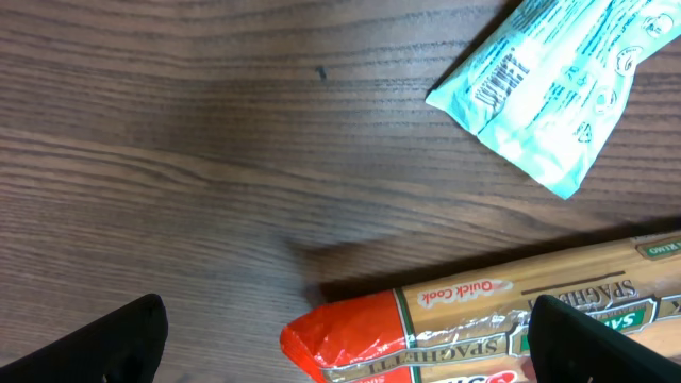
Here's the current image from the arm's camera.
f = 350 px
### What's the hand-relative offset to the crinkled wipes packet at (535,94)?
9.0 centimeters right; 4.3 centimeters up; 9.2 centimeters forward.

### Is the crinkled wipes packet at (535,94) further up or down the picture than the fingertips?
Up.

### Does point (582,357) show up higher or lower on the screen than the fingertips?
Lower.

